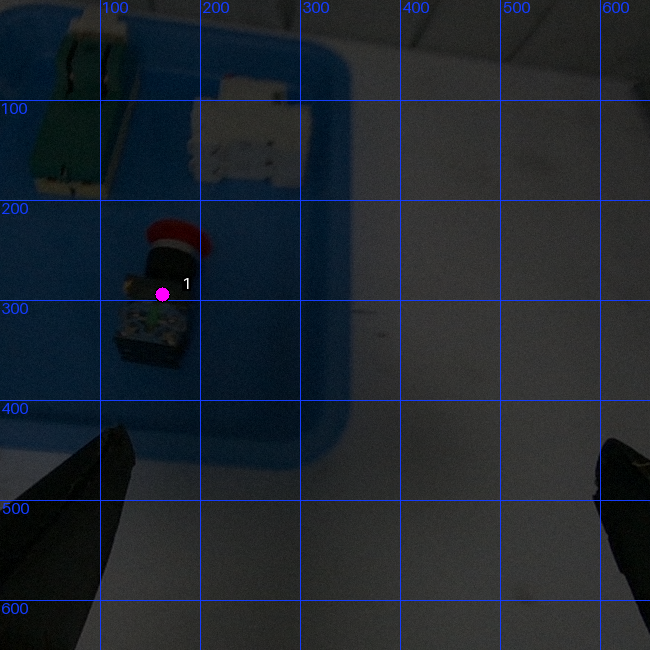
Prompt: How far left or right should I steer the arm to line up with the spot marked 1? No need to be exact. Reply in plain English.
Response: Should be 82 millimetres to the left.

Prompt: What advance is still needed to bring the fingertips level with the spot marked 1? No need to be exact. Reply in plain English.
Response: About 187 millimetres along the axis.

